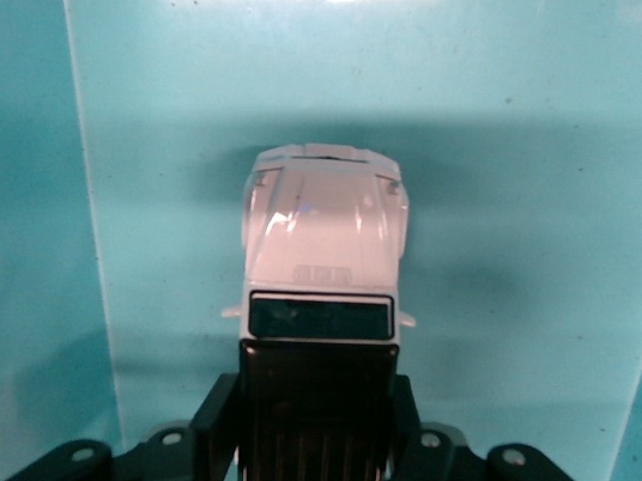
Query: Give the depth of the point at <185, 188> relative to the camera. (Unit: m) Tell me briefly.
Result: 0.168 metres.
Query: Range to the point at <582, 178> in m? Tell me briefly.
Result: Looks like 0.159 metres.
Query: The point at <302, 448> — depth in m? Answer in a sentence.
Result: It's roughly 0.136 metres from the lens.
